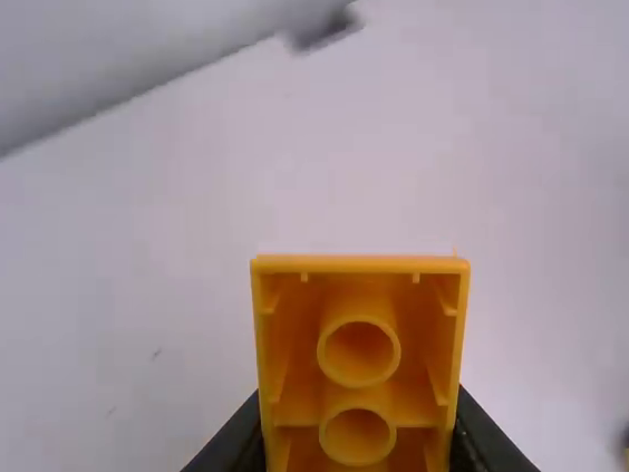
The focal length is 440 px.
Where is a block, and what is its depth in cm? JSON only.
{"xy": [359, 335], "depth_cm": 7.3}
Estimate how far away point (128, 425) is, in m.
0.24
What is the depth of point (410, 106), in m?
0.34
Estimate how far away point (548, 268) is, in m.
0.30
